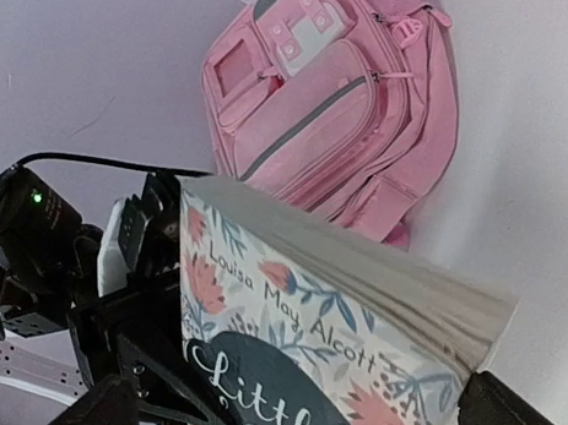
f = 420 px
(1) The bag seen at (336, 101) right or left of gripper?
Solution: right
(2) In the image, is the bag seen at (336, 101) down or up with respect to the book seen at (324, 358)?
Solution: up
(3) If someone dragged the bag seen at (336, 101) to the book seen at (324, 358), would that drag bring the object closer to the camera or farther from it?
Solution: closer
